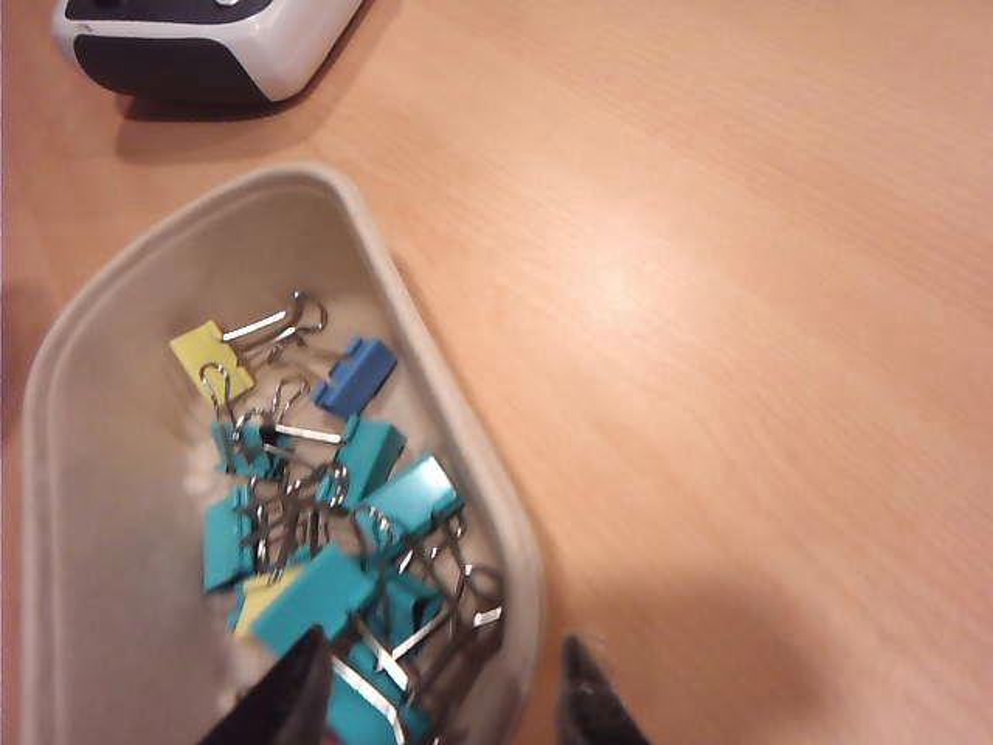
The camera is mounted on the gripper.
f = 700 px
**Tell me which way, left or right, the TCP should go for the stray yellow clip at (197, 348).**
Left, no doubt.

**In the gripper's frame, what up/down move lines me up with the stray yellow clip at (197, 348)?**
Move 37 millimeters down.

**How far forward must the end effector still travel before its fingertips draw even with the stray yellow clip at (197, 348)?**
143 millimeters ahead.

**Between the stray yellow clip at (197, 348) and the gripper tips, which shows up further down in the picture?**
In the picture, the gripper tips appear further down.

